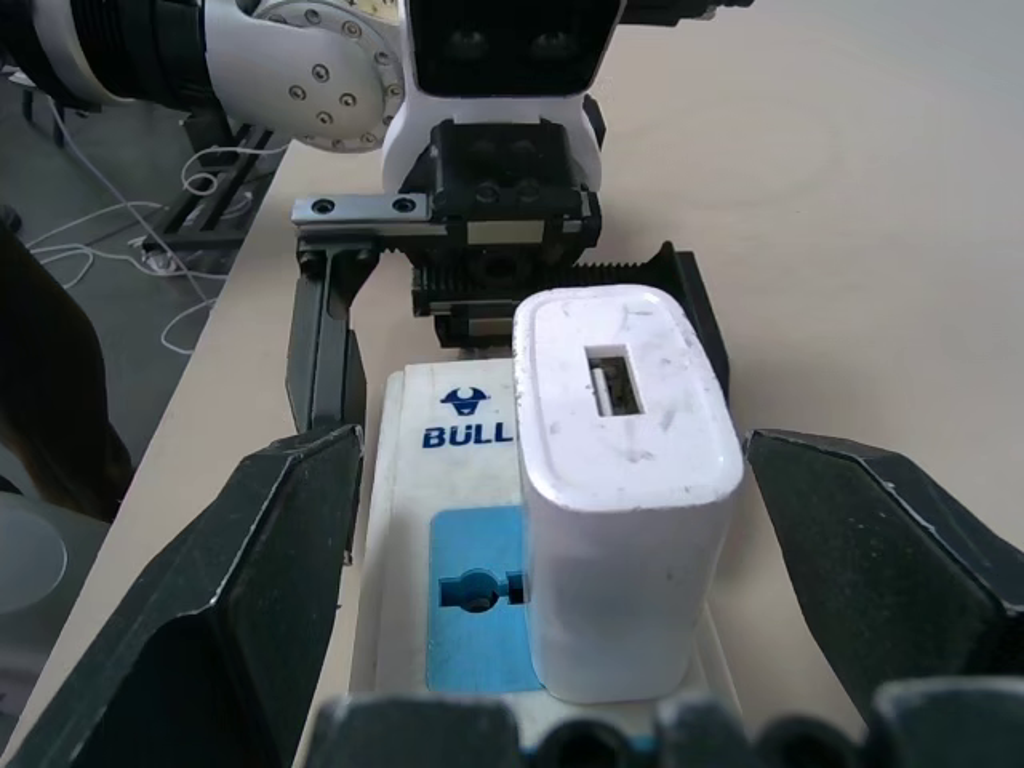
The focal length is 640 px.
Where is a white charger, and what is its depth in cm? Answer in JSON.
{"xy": [631, 456], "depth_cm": 7.9}
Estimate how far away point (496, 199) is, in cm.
15.5
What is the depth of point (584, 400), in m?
0.09
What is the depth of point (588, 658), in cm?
8.6
